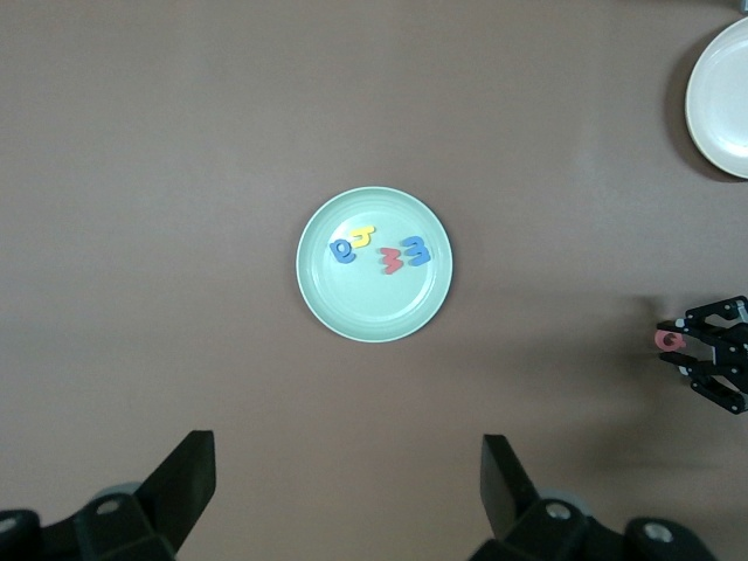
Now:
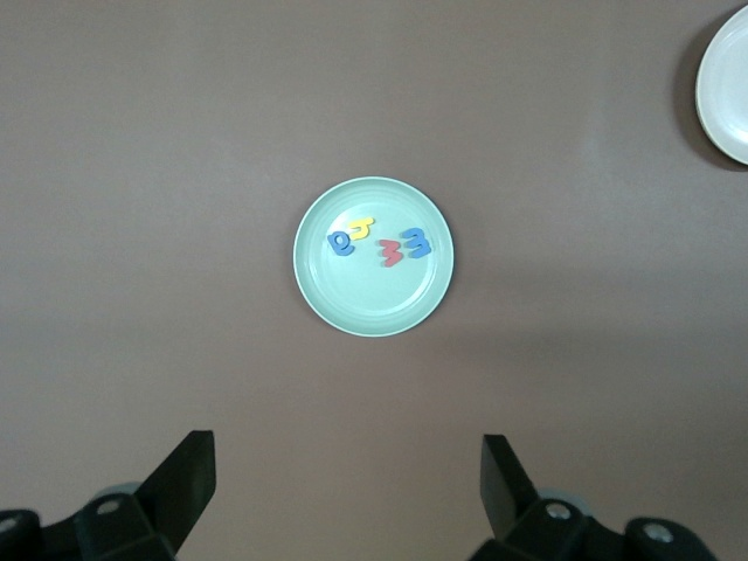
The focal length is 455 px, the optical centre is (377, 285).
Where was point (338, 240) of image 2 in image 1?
[340, 248]
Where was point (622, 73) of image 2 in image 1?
[614, 87]
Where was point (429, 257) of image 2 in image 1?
[428, 265]
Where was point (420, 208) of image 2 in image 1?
[419, 217]
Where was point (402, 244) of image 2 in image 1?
[402, 252]
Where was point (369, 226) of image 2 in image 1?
[370, 234]
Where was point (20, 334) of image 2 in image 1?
[27, 339]
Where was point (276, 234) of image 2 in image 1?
[279, 242]
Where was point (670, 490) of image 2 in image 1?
[666, 495]
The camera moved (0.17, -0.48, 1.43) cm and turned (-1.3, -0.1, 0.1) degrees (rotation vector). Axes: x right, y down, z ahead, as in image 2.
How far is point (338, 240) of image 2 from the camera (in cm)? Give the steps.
Match in image 1: (340, 248)
Lens distortion: small
Corrected for the turn = (340, 248) rotated by (1.3, 0.1, -0.1) degrees = (341, 238)
Parallax in x = 341 - 338 = 3 px, too small to triangulate
Depth ≈ 57.6 cm
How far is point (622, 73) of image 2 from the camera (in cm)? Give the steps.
Match in image 1: (614, 87)
Lens distortion: small
Corrected for the turn = (614, 87) rotated by (1.3, 0.1, -0.1) degrees = (617, 74)
Parallax in x = 617 - 622 = -5 px, too small to triangulate
Depth ≈ 55.5 cm
